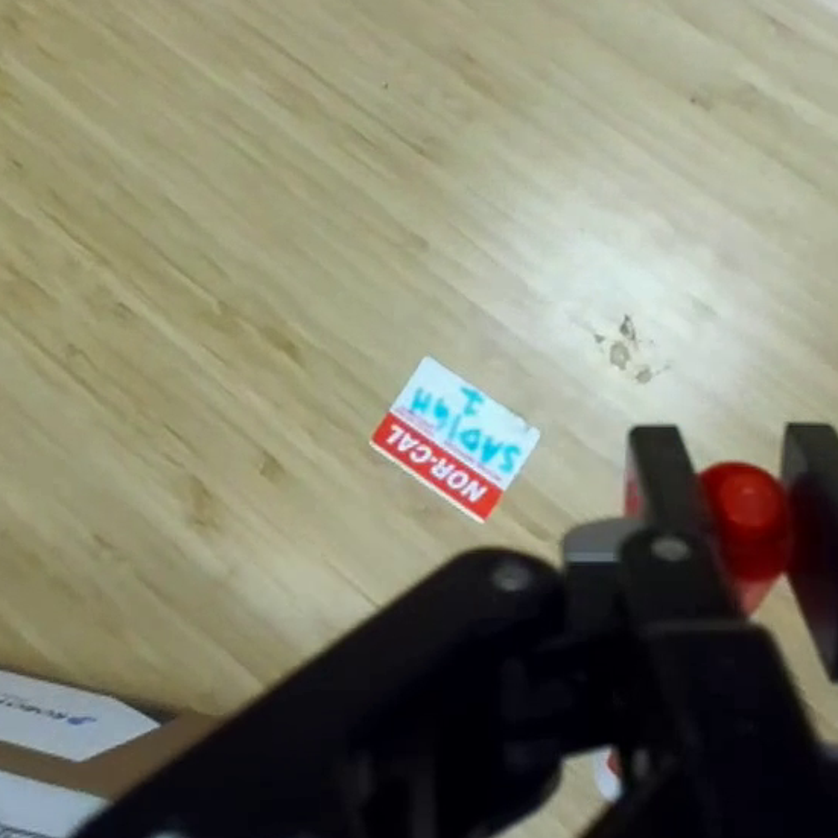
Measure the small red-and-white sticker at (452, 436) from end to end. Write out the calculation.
Actual span ~ 5.0 cm
Endpoints: (395, 399), (513, 477)
Span in pixels = sqrt((513 - 395)**2 + (477 - 399)**2) = 141 px
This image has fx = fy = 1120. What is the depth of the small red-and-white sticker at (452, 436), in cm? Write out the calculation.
Depth = focal length * actual span / span in pixels = 1120 * 5.0 / 141 = 39.7 cm
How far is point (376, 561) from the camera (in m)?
0.39
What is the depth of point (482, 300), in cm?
39.2
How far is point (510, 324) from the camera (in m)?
0.39
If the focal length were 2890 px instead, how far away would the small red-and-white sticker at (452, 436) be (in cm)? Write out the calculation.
Depth = focal length * actual span / span in pixels = 2890 * 5.0 / 141 = 102.5 cm
